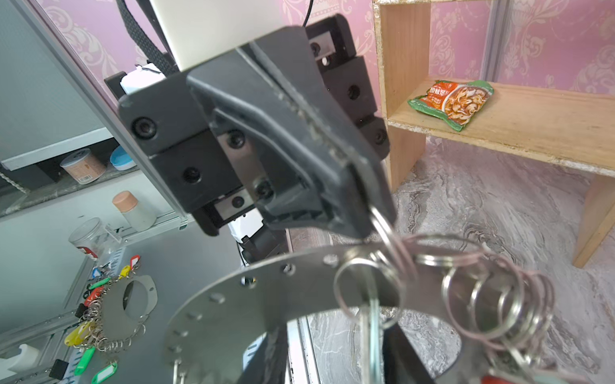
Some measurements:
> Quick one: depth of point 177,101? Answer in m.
about 0.101 m
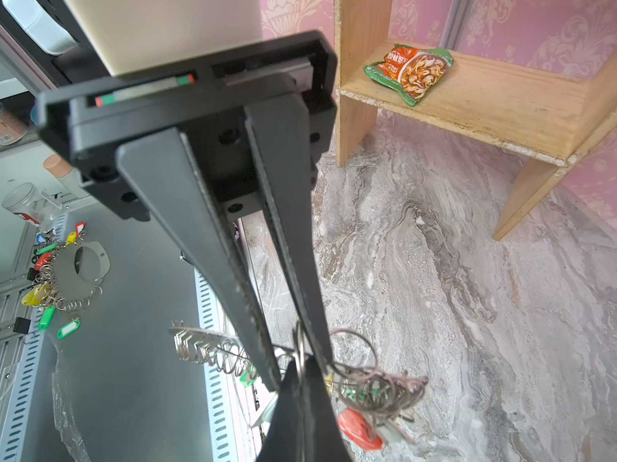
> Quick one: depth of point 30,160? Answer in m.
about 0.677 m
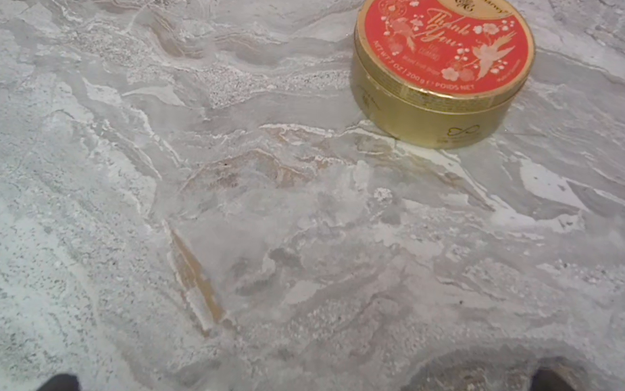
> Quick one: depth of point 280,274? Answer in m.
about 0.218 m
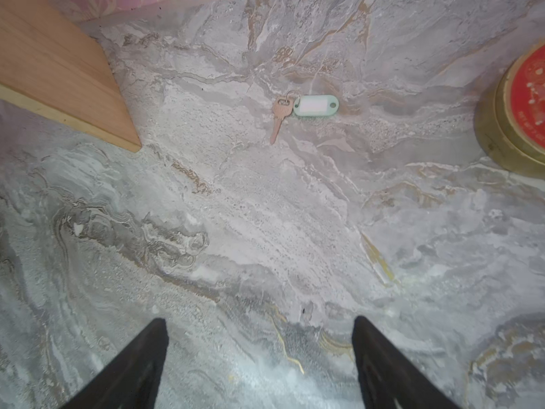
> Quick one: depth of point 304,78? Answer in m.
about 0.265 m
